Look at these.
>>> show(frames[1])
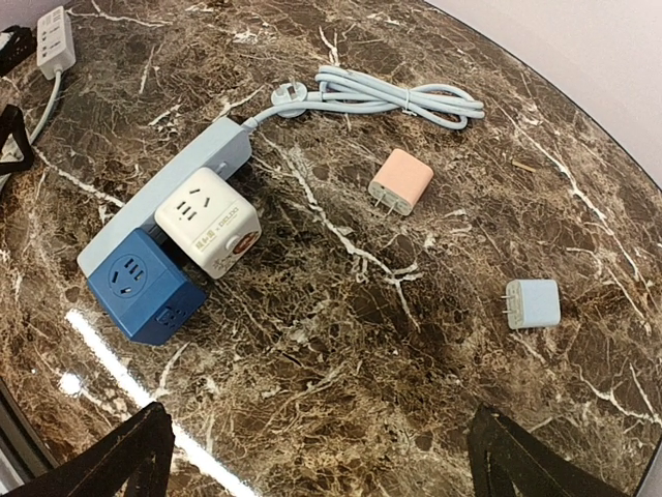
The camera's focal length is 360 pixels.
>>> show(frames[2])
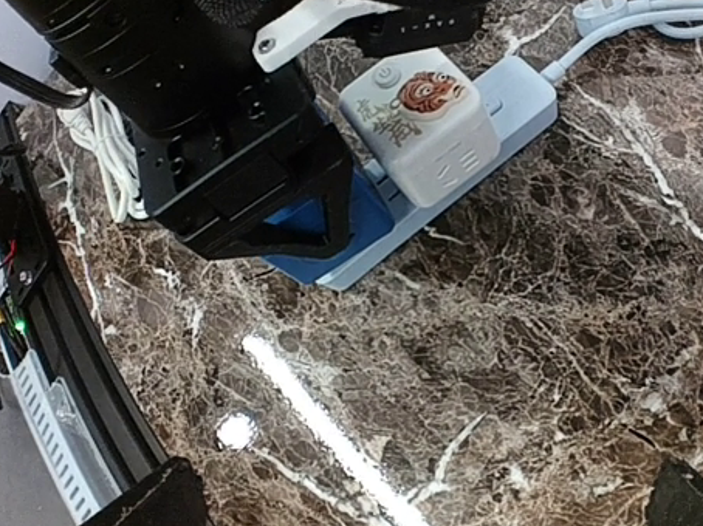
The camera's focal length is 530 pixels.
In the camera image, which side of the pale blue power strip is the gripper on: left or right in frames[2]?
left
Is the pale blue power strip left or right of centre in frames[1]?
left
